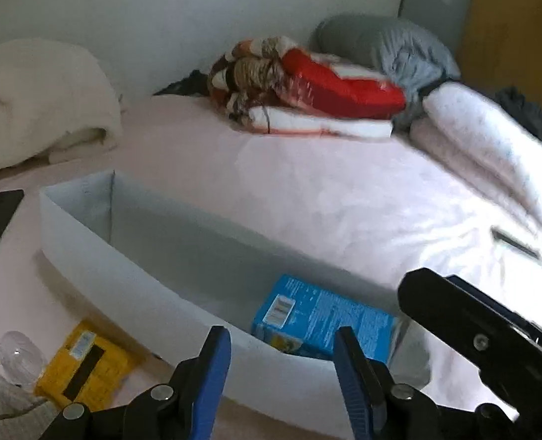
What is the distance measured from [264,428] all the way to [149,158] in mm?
526

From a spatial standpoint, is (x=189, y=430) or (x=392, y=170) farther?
(x=392, y=170)

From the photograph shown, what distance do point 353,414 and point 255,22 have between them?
4.389ft

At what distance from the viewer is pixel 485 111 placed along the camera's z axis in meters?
0.69

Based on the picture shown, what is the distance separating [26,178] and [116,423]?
62.7cm

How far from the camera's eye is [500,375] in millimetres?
58

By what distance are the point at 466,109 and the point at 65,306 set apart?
1.00m

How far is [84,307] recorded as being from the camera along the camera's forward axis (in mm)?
272

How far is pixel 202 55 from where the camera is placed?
1.07 meters

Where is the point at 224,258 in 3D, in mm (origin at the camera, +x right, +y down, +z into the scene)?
(-42, 34, 273)

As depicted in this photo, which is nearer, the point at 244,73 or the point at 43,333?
the point at 43,333

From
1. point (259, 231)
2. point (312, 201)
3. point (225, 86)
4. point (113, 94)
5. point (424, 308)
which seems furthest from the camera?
point (225, 86)

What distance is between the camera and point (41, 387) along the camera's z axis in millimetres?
178

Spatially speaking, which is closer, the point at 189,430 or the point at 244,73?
the point at 189,430

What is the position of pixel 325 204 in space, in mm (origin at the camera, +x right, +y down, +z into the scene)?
(91, -26, 506)

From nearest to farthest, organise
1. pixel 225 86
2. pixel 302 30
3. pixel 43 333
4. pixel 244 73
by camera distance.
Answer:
1. pixel 43 333
2. pixel 244 73
3. pixel 225 86
4. pixel 302 30

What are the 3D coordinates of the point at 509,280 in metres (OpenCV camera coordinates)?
(0.424, 0.095, 0.412)

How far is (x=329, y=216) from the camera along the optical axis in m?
0.48

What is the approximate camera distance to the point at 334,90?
70.0cm

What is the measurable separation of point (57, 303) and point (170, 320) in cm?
19.4

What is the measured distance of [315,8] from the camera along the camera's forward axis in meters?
1.14

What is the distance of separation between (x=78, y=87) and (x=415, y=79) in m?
1.02

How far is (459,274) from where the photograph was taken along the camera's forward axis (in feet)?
1.33
